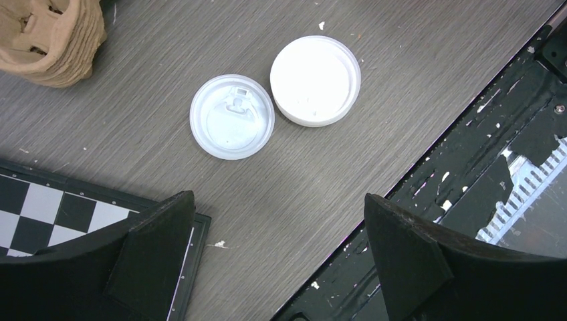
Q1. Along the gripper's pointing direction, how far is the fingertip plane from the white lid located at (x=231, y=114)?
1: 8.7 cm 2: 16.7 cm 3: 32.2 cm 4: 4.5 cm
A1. 2

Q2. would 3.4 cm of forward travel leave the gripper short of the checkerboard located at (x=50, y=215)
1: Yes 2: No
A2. 1

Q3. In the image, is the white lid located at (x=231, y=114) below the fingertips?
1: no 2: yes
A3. 1

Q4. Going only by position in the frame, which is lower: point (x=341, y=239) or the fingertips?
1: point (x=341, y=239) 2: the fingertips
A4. 1

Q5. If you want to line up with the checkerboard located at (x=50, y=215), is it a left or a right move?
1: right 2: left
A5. 2

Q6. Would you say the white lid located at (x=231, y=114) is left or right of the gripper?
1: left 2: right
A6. 1

